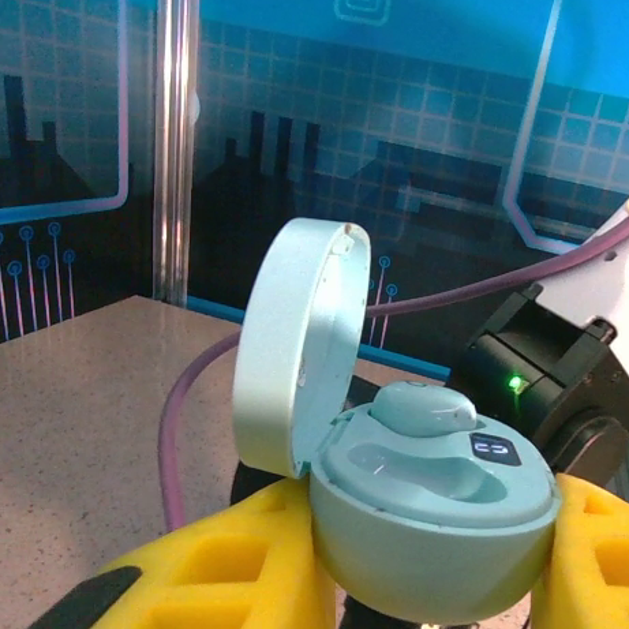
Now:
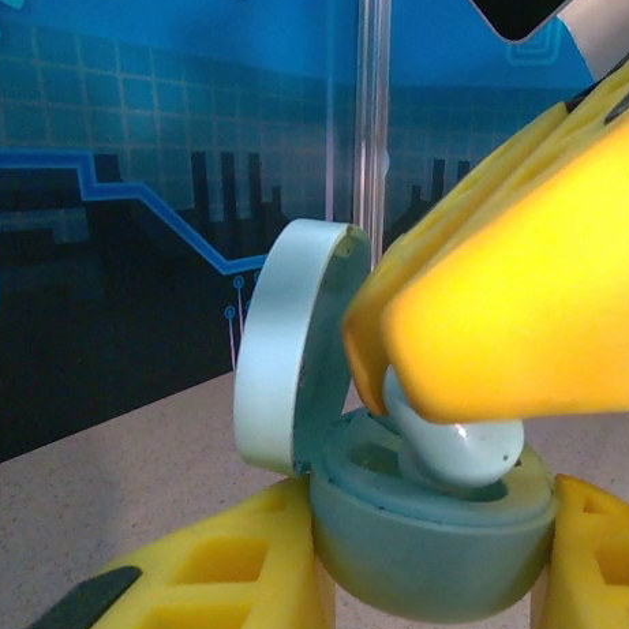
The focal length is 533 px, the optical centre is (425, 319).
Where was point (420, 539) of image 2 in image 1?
moved
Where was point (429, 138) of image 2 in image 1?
[246, 86]
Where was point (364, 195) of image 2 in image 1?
[169, 144]
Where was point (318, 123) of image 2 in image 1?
[107, 49]
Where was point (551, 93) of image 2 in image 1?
[379, 56]
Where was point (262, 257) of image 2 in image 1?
[31, 208]
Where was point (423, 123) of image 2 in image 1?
[240, 68]
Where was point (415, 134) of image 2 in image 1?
[230, 79]
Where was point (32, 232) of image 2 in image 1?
out of view
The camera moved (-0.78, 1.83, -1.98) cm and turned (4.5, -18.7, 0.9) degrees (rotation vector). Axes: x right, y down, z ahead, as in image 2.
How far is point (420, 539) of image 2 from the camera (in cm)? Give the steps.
In image 1: it moved, so can't triangulate
Estimated depth ≈ 6.5 cm
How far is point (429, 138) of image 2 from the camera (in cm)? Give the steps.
In image 1: (246, 86)
Lens distortion: small
Corrected for the turn = (246, 86) rotated by (-4.5, 18.7, -0.9) degrees = (426, 146)
Parallax in y = 146 − 138 = 8 px, too small to triangulate
Estimated depth ≈ 83.0 cm
